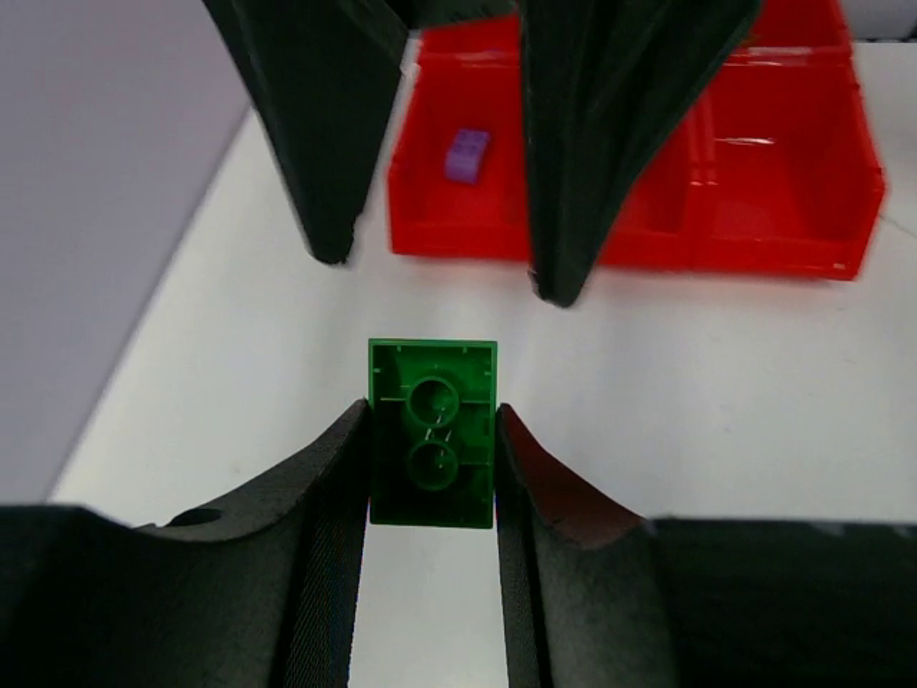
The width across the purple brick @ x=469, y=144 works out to 0.03 meters.
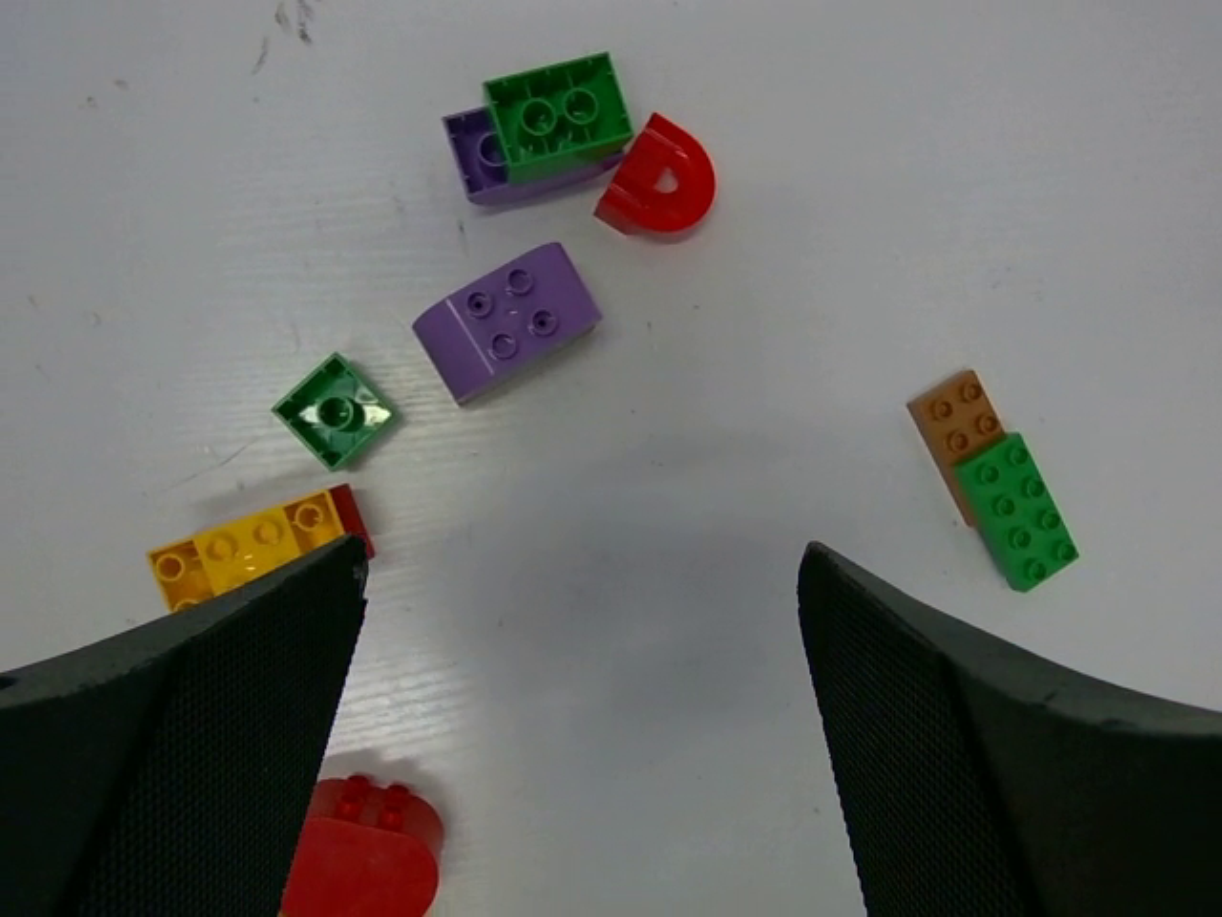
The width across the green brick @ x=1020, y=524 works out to 0.03 meters.
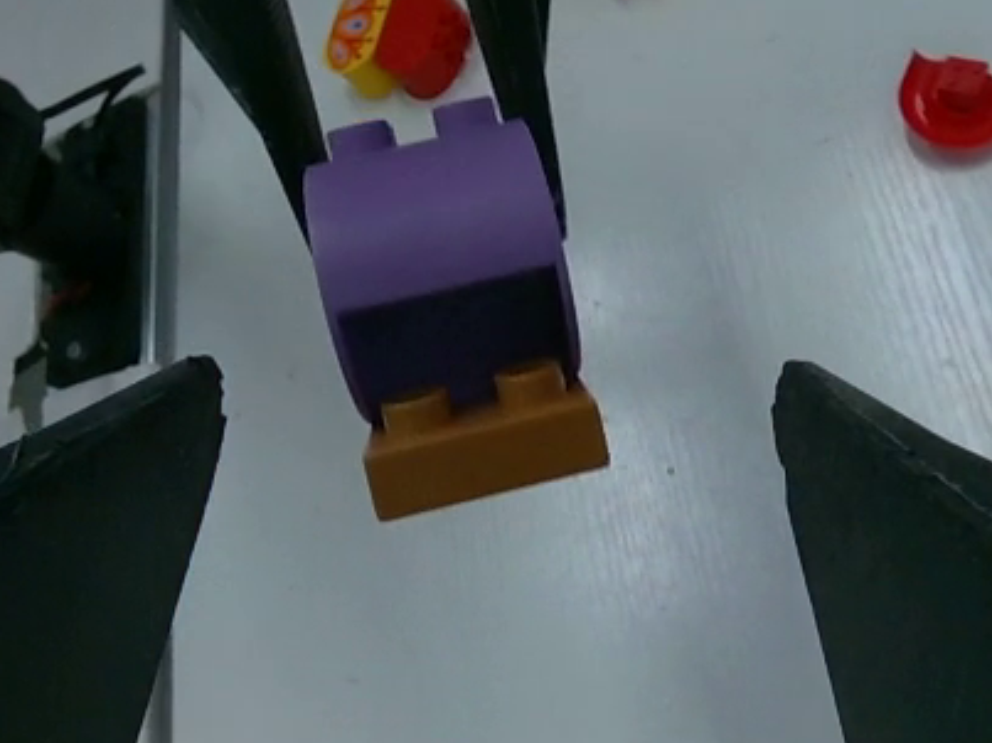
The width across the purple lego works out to 0.03 meters.
